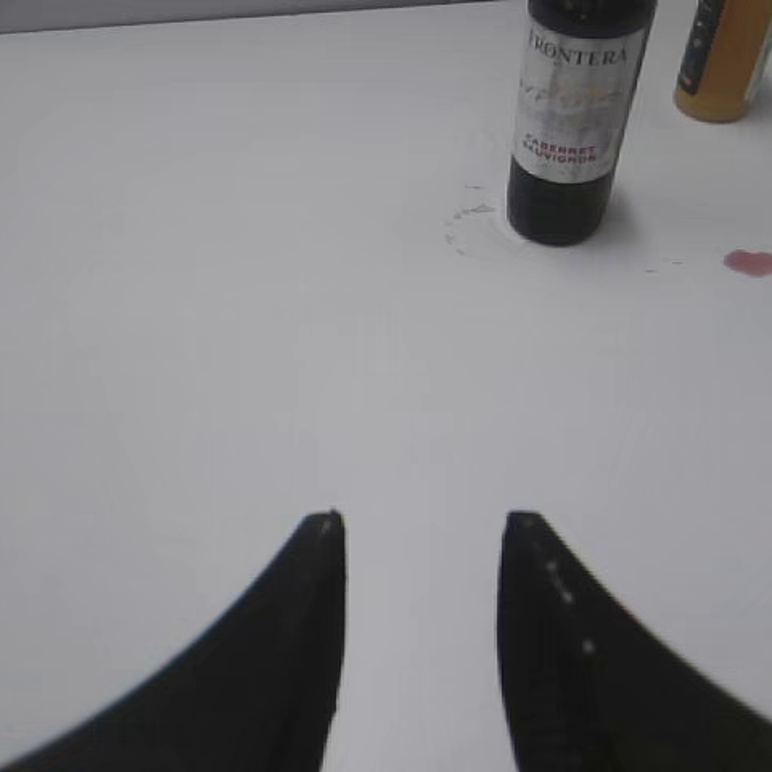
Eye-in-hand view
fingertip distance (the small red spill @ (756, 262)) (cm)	39
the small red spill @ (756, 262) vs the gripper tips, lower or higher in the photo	higher
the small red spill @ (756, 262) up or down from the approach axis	down
